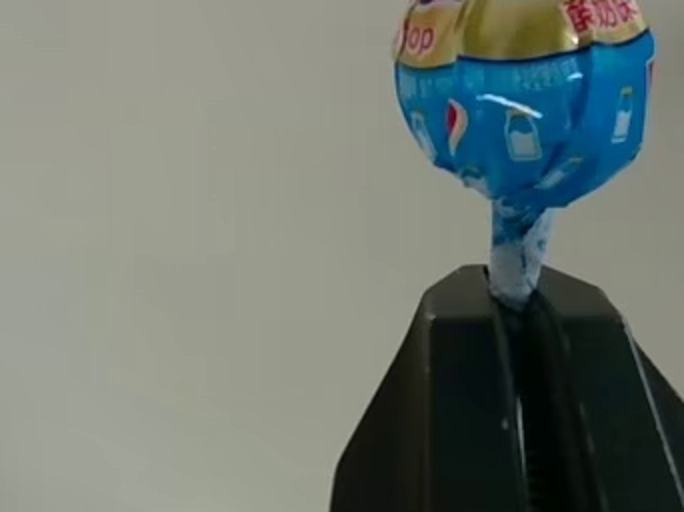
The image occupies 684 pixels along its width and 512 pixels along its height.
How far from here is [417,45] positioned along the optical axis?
0.084m

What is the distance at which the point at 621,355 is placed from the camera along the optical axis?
0.072 m

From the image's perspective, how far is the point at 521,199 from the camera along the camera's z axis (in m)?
0.080

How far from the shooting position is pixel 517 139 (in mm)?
77

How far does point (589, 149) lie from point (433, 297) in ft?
0.075

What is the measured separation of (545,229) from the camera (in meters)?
0.084

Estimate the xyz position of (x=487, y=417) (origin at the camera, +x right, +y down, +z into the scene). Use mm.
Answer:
(12, 13, 66)

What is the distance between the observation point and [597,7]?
0.078 m

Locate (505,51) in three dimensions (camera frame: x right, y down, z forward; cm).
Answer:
(1.6, -2.0, 7.7)

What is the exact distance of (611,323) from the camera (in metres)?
0.077

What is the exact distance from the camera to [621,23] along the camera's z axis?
0.078 m
